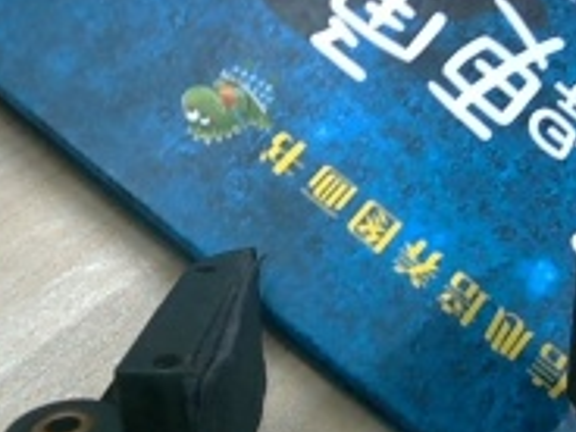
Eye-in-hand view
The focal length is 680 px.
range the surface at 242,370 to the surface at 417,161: 0.050 m
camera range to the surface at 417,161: 0.112 m
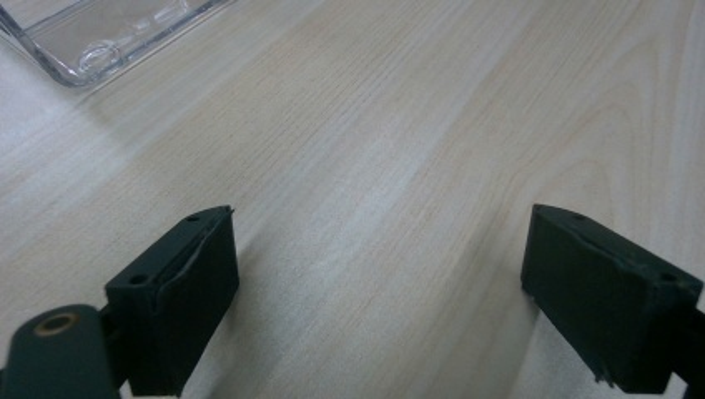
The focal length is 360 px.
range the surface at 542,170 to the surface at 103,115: 0.162 m
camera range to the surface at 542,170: 0.126 m
